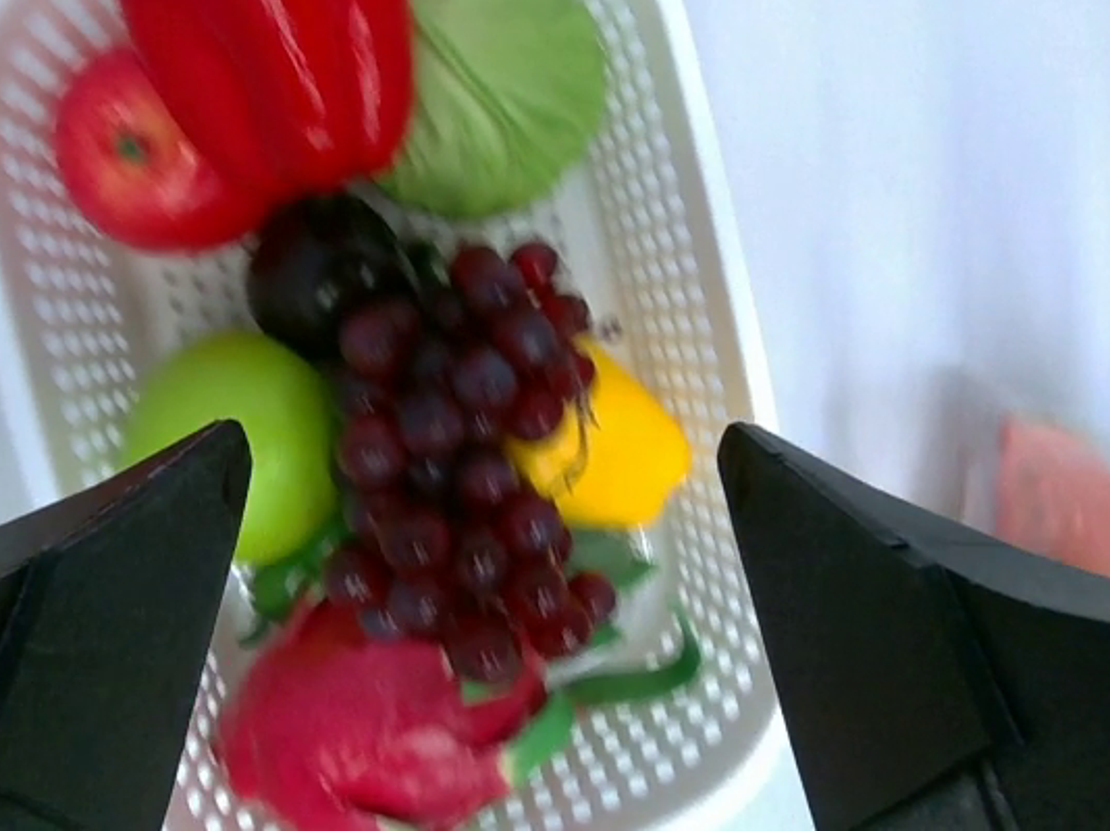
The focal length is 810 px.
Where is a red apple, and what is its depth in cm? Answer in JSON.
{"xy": [138, 181], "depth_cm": 25.6}
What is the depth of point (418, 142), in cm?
26.9
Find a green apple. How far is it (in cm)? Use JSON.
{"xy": [235, 374], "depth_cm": 26.6}
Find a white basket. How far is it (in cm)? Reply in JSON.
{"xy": [84, 312], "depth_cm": 28.4}
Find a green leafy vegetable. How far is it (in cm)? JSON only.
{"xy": [508, 46], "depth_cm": 26.5}
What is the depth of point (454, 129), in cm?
26.6
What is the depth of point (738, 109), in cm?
37.5
